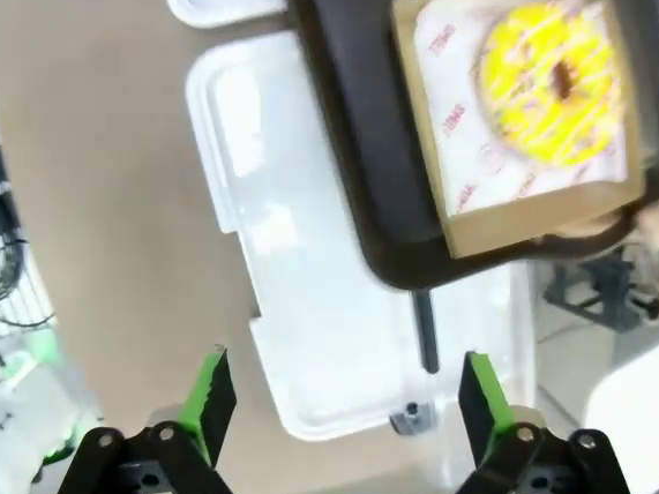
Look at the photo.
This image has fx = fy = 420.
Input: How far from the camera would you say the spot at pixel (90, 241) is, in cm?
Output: 42 centimeters
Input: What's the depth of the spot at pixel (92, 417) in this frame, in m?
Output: 0.63 meters
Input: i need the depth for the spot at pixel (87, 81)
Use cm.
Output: 37 centimeters
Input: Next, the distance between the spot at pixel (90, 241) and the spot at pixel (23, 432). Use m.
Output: 0.33 meters
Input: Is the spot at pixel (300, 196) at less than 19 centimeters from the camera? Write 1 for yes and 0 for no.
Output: 0
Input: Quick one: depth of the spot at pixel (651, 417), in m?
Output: 0.66 meters
